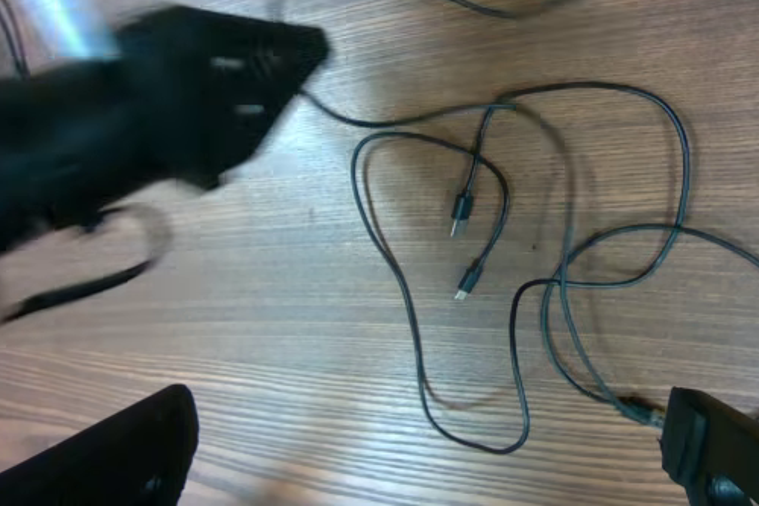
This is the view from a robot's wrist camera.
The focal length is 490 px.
Does the small plug seen at <465, 199> lie on the left-hand or right-hand side of the gripper? -> Right, judging by the image.
Is the gripper going to be short of the small plug seen at <465, 199> even after moving 0.098 m in the direction it points? (Y/N) -> Y
